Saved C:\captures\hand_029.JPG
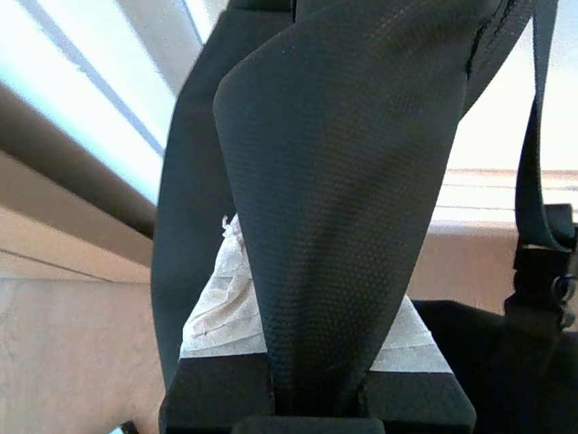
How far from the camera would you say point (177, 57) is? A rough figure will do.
441 millimetres.

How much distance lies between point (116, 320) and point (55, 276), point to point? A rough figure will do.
145 millimetres.

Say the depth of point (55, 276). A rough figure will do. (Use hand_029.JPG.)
792 millimetres.

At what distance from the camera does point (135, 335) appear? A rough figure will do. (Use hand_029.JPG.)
838 millimetres.

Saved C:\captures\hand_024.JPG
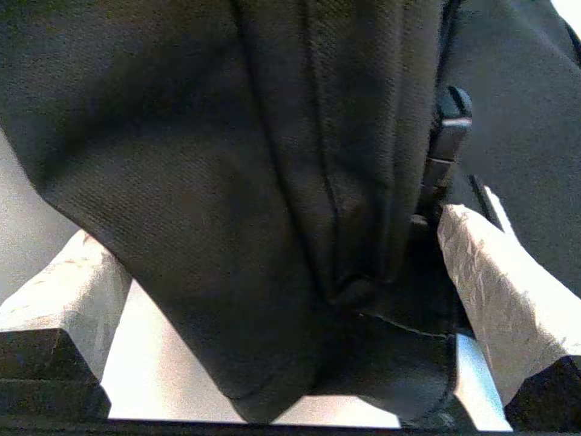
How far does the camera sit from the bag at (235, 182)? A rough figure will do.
114 millimetres.

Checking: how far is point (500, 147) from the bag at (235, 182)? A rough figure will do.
118 millimetres.

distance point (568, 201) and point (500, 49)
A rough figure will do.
73 millimetres.

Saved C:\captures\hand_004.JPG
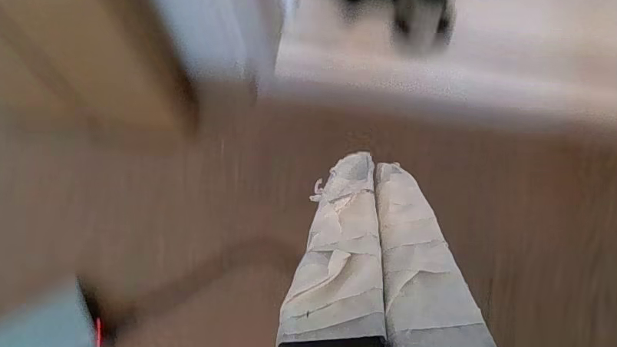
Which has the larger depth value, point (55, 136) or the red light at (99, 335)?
Point (55, 136).

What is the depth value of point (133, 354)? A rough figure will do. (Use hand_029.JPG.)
828 millimetres.

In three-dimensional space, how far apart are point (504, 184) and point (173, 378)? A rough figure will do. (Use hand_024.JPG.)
169 millimetres.

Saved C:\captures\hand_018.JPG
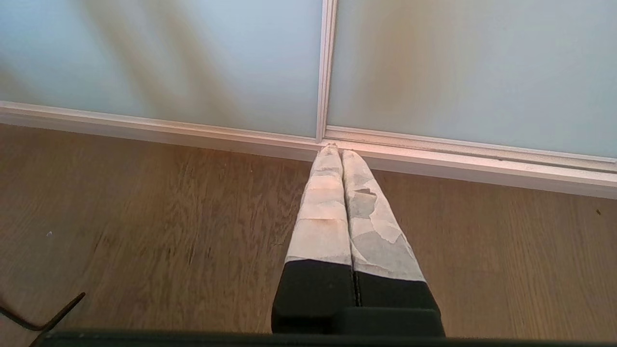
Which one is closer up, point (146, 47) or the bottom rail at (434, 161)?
Point (146, 47).

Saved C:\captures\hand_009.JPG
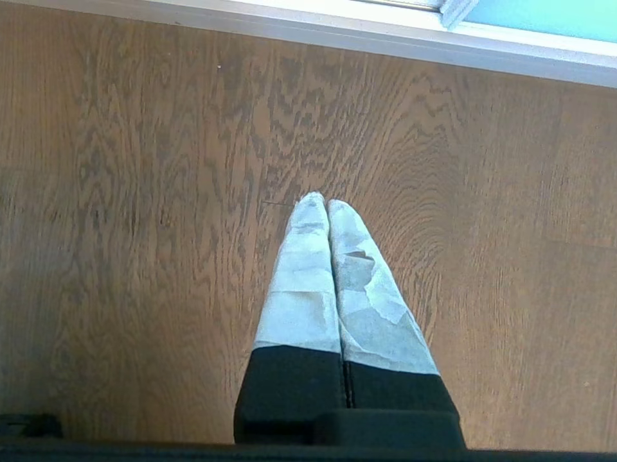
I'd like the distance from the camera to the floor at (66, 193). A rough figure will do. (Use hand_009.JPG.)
548 millimetres.

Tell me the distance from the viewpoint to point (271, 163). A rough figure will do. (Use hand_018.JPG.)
798 millimetres.

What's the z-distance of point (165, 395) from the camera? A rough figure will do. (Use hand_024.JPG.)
180 millimetres.

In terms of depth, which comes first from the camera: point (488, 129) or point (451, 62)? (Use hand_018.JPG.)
Point (451, 62).

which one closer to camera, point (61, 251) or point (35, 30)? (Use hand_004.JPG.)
Point (35, 30).

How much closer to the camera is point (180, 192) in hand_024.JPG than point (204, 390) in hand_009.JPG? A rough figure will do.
467 millimetres.

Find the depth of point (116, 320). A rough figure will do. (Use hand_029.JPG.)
849 millimetres.

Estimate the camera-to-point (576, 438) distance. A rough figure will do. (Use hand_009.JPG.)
616 millimetres.

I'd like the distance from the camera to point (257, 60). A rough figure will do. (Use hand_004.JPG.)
798 millimetres.

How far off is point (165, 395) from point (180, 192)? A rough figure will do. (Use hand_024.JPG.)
122 millimetres.

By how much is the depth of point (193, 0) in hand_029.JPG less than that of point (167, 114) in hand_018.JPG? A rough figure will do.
271 millimetres.

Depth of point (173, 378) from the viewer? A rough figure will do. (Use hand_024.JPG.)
183 millimetres.

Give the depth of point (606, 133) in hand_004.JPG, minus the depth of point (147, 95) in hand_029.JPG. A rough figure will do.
357 millimetres.

